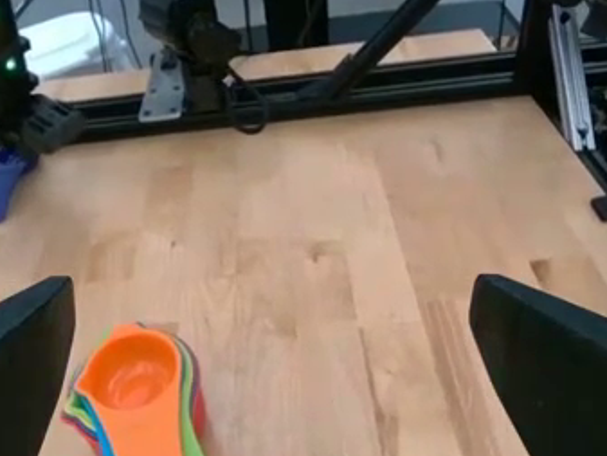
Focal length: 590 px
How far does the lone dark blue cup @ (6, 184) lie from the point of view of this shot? Somewhere near 579 millimetres.
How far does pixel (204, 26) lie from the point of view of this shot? Somewhere near 598 millimetres.
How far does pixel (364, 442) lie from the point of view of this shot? Somewhere near 384 millimetres.
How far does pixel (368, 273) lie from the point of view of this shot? Somewhere near 493 millimetres.
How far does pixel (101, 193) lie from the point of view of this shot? Somewhere near 596 millimetres.
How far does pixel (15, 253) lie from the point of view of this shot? Somewhere near 534 millimetres.
